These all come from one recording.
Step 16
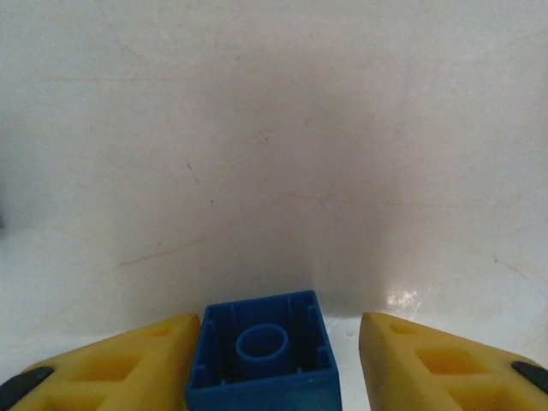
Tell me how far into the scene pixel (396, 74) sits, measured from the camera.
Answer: 3.2 inches.
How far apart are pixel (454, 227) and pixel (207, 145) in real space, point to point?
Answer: 2.8 inches.
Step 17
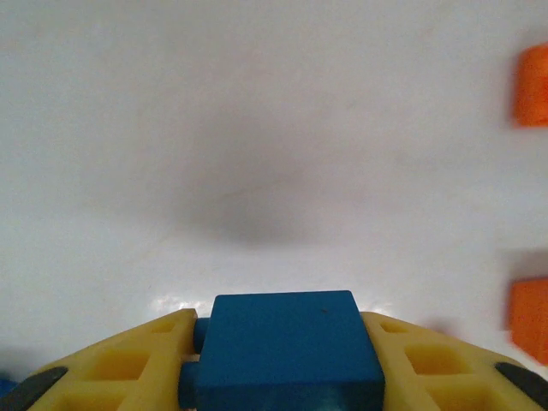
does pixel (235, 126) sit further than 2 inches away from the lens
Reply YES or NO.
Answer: YES.
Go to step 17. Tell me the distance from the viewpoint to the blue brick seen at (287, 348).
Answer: 2.9 inches.
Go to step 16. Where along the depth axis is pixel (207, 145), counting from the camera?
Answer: 3.3 inches.
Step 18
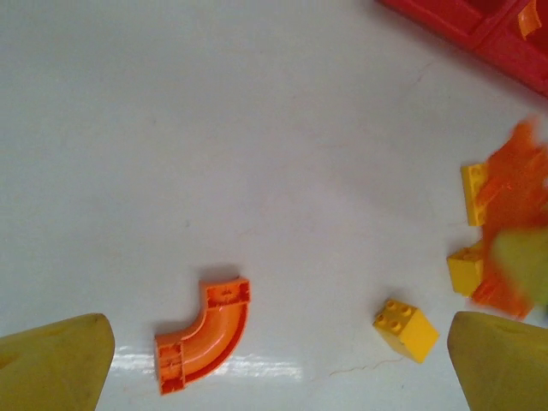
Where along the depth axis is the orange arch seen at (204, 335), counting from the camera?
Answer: 8.8 inches.
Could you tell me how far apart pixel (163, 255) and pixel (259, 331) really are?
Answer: 3.7 inches.
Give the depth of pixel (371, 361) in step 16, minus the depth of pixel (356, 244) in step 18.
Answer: -8.2 inches.
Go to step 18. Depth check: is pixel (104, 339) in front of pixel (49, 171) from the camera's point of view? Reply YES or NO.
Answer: YES.
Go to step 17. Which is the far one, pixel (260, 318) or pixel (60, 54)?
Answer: Pixel (60, 54).
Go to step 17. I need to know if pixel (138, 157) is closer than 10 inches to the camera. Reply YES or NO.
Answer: YES.
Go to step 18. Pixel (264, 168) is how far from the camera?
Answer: 10.1 inches.
